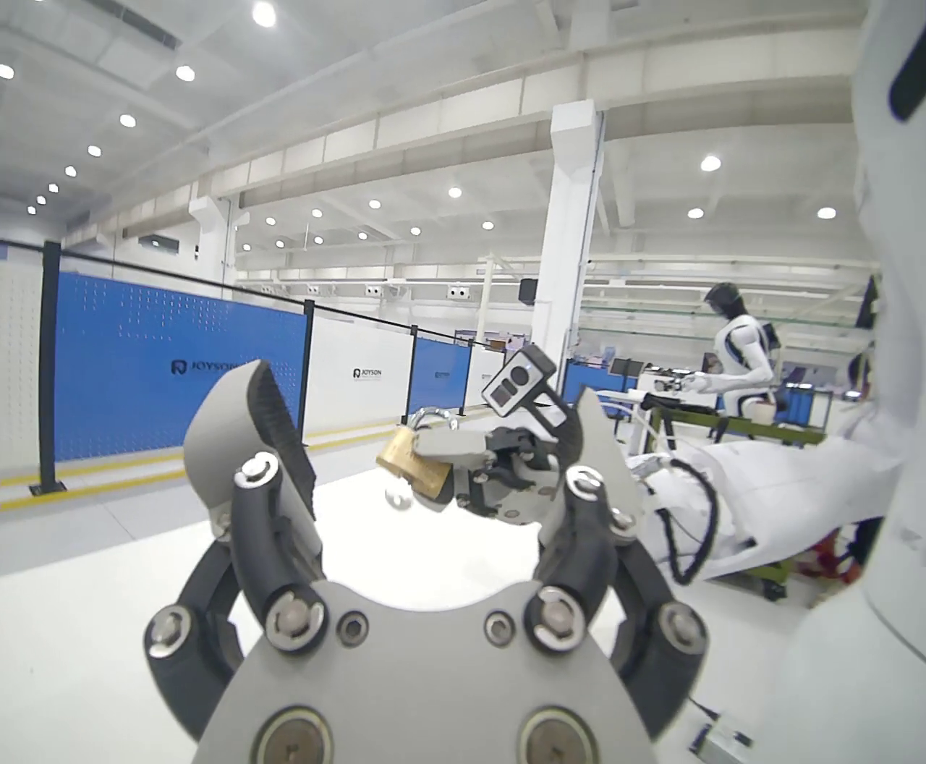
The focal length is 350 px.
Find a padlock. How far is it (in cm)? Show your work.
Location: (425, 476)
Endpoints: (389, 442), (444, 483)
Size in the image = sqrt((444 - 389)**2 + (483 - 442)**2) = 69 px
Real size ~ 4.4 cm
Distance from the camera = focal length * real size / size in the image = 350 * 4.4 / 69 = 22.3 cm
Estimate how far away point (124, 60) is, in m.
3.856
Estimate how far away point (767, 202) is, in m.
4.757
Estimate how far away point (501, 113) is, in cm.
426.4
